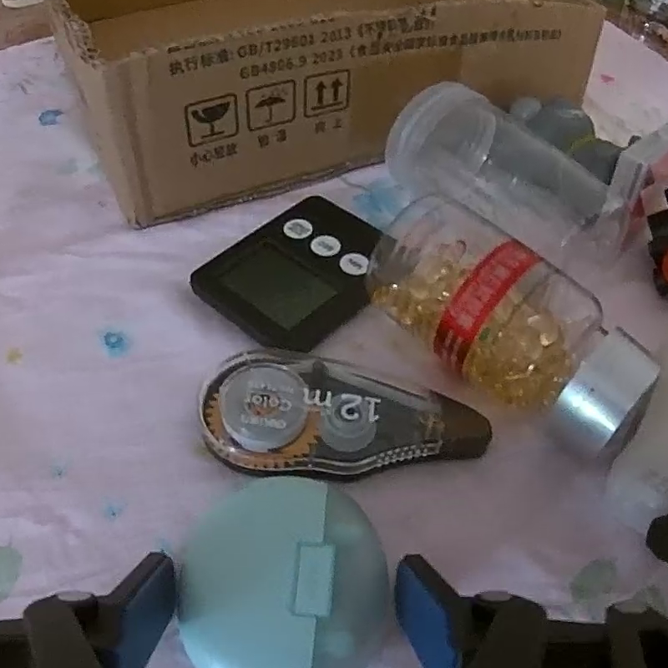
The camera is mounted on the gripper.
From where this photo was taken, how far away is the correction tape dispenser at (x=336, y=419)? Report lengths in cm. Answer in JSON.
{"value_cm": 18}
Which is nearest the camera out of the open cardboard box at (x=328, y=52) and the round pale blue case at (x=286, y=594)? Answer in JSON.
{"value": "round pale blue case"}
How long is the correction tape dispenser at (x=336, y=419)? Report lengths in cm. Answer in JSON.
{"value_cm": 9}
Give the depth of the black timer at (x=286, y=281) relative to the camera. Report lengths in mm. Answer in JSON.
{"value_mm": 212}
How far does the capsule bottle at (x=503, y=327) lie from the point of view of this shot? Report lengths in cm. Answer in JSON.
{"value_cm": 17}
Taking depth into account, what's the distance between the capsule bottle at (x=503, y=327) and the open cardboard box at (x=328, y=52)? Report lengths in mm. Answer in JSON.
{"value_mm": 126}
